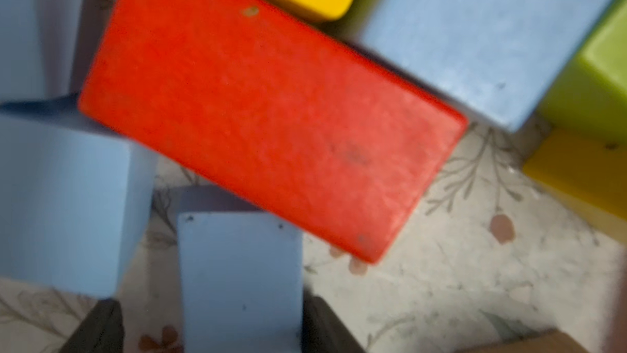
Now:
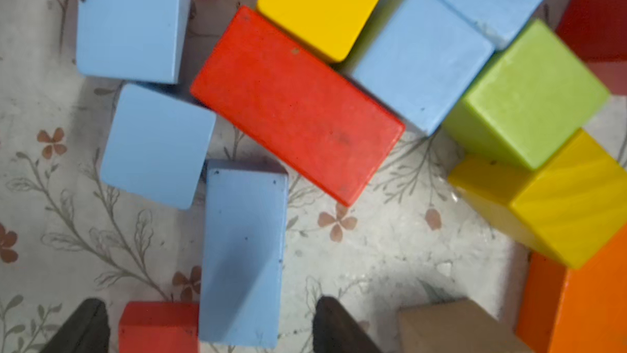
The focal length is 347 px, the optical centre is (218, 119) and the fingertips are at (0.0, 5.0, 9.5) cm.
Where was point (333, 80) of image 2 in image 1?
[327, 56]
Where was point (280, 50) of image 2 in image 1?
[223, 14]
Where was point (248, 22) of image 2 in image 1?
out of view
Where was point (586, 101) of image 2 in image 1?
out of view
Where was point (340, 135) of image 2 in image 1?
[349, 151]
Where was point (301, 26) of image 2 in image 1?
out of view
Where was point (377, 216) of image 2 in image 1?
[417, 234]
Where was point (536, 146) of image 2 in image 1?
out of view
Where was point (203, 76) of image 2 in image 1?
[96, 81]
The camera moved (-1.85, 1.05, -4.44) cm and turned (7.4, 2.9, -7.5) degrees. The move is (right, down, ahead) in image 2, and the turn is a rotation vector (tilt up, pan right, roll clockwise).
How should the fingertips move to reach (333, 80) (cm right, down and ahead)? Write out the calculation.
In image 1: (327, 56)
Lens distortion: small
With the camera's turn undone = (327, 56) rotated by (-7.4, -2.9, 7.5) degrees = (311, 115)
Shift in y = 115 - 80 = 35 px
Pixels from centre = 115 - 119 = -4 px
Depth = (focal length * move down - pixels from centre * move ahead) / shift = (347 * 1.05 - (-4) * (-4.44)) / 35 = (364.35 - 17.76) / 35 = 346.59 / 35 = 9.9 cm
Right of the camera = (x - centre x) * depth / focal length = (333 - 218) * 9.9 / 347 = 3.3 cm
Down from the camera = (y - centre y) * depth / focal length = (80 - 119) * 9.9 / 347 = -1.1 cm
Offset = (right, down, depth) - fingertips = (3.3, -1.1, 9.9) - (0.0, 5.0, 9.5) = (3.3, -6.1, 0.4) cm
If I closed now, would that point be between the fingertips? no
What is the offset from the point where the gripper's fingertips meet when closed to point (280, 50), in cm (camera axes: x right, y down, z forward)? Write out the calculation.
In image 1: (223, 14)
Lens distortion: small
With the camera's turn undone = (223, 14) rotated by (-7.4, -2.9, 7.5) degrees = (216, 62)
Shift in x = 216 - 280 = -64 px
Pixels from centre = 216 - 218 = -2 px
Depth = (focal length * move right - pixels from centre * move ahead) / shift = (347 * (-1.85) - (-2) * (-4.44)) / (-64) = (-641.95 - 8.88) / (-64) = -650.83 / (-64) = 10.2 cm
Right of the camera = (x - centre x) * depth / focal length = (280 - 218) * 10.2 / 347 = 1.8 cm
Down from the camera = (y - centre y) * depth / focal length = (50 - 119) * 10.2 / 347 = -2.0 cm
Offset = (right, down, depth) - fingertips = (1.8, -2.0, 10.2) - (0.0, 5.0, 9.5) = (1.8, -7.0, 0.7) cm
If I closed now, would that point be between the fingertips? no
